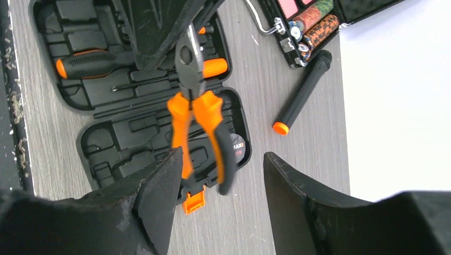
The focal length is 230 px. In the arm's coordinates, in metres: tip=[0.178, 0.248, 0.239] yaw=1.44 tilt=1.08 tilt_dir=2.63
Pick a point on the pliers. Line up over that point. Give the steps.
Pliers: pixel (198, 102)
Where the gripper would land: (139, 148)
Offset right in the image ≈ -0.009 m (measured parallel to the ground, though from here the point appears right of the landing spot)
Offset up in the image ≈ 0.036 m
Image right, in the arm's axes = (cos(yaw), sin(yaw)) = (cos(1.44), sin(1.44)) = (0.130, 0.991)
Image up, in the arm's axes = (-sin(yaw), cos(yaw)) = (-0.991, 0.130)
Move = offset right * image right + offset up * image up = -0.009 * (0.130, 0.991) + 0.036 * (-0.991, 0.130) = (-0.037, -0.004) m
Goal = tip + move = (0.178, 0.248) + (-0.037, -0.004) = (0.141, 0.244) m
Length of the move = sqrt((-0.037)^2 + (-0.004)^2) = 0.037 m
Lined up already (within 0.02 m)? 0.037 >= 0.02, so no
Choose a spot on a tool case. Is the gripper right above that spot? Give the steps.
Tool case: pixel (124, 140)
Where the gripper would land: (139, 148)
Offset right in the image ≈ -0.023 m
Offset up in the image ≈ 0.011 m
Image right, in the arm's axes = (cos(yaw), sin(yaw)) = (cos(1.44), sin(1.44)) = (0.130, 0.991)
Image up, in the arm's axes = (-sin(yaw), cos(yaw)) = (-0.991, 0.130)
Move = offset right * image right + offset up * image up = -0.023 * (0.130, 0.991) + 0.011 * (-0.991, 0.130) = (-0.014, -0.021) m
Goal = tip + move = (0.178, 0.248) + (-0.014, -0.021) = (0.164, 0.227) m
Length of the move = sqrt((-0.014)^2 + (-0.021)^2) = 0.025 m
Lined up (within 0.02 m)? 0.025 >= 0.02, so no
